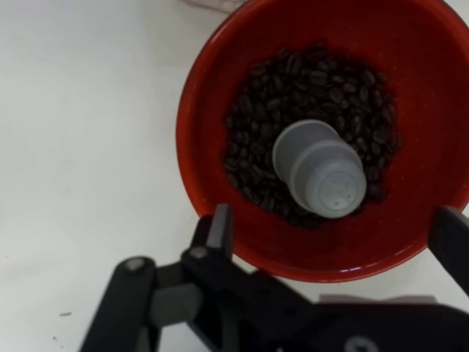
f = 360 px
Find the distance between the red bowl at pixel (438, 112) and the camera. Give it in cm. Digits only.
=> 21.0
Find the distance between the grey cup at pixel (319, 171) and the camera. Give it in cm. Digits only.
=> 16.9
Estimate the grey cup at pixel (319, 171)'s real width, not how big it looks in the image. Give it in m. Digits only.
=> 0.039
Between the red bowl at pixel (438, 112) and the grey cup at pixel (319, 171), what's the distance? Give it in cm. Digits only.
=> 9.4
